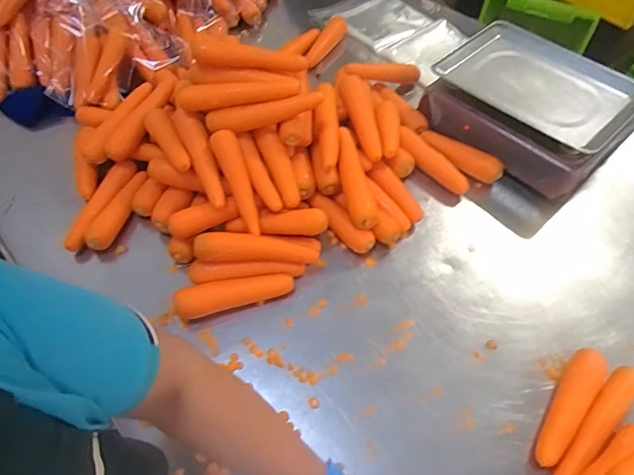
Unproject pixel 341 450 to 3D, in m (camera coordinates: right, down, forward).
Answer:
(0.031, 0.270, 0.563)

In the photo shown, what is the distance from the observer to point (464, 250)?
74.3cm

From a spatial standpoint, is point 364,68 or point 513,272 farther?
point 364,68

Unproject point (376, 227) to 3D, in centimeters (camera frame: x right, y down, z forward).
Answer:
(9.5, -1.6, 70.9)

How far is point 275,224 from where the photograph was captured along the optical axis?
2.269ft

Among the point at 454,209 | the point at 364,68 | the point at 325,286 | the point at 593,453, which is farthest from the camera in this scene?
the point at 364,68

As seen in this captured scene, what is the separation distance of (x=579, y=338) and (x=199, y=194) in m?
0.635

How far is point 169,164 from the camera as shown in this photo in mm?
723

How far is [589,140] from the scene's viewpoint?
738 mm

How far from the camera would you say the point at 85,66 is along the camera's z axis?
925mm

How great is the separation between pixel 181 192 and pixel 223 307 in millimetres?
224

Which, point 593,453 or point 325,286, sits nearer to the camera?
point 593,453

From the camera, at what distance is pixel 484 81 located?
826 millimetres

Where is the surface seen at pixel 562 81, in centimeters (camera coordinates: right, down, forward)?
(44.7, -28.4, 80.9)

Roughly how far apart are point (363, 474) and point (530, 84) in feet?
2.325

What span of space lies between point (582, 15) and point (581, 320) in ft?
4.534

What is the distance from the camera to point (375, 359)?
0.633m

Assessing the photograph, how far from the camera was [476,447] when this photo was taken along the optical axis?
569mm

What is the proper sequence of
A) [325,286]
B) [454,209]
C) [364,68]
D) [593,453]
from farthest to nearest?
[364,68] > [454,209] > [325,286] > [593,453]

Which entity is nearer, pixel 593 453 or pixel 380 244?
pixel 593 453

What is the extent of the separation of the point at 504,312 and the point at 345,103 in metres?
0.446

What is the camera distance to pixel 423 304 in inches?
26.73

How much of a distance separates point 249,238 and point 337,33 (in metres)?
0.648
